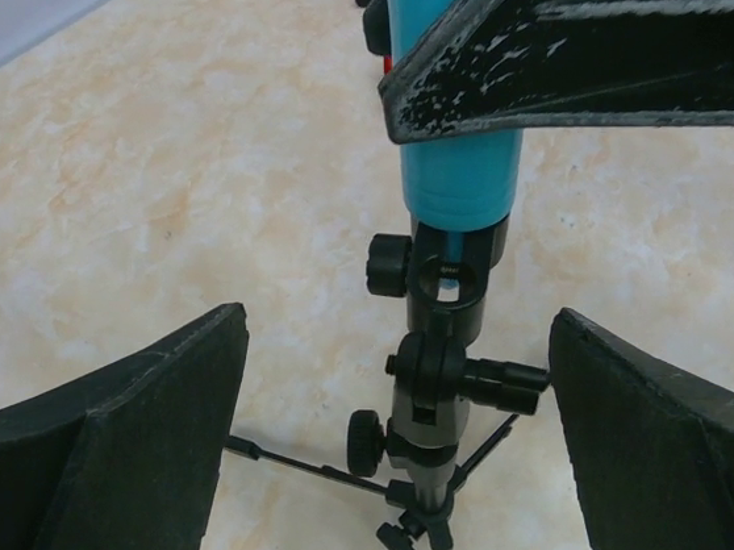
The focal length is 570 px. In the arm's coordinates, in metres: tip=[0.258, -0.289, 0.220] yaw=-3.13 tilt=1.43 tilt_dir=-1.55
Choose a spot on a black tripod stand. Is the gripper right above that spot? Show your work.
Black tripod stand: at (426, 262)
Where the gripper would land: (409, 475)
Gap right in the picture ≈ 0.009 m
Gap up in the picture ≈ 0.008 m
Picture right, in the arm's axes = (cos(yaw), sin(yaw)) = (cos(-3.13), sin(-3.13)) = (-1.000, -0.012)
Picture up, in the arm's axes = (-sin(yaw), cos(yaw)) = (0.012, -1.000)
Move = gap right × picture right + gap up × picture up = 0.009 × (-1.000, -0.012) + 0.008 × (0.012, -1.000) = (-0.009, -0.008) m
Target = tip + move = (0.258, -0.289) + (-0.009, -0.008) = (0.249, -0.297) m
Distance to move = √((-0.009)² + (-0.008)²) = 0.012 m
Lined up (within 0.02 m)? 0.012 < 0.02, so yes
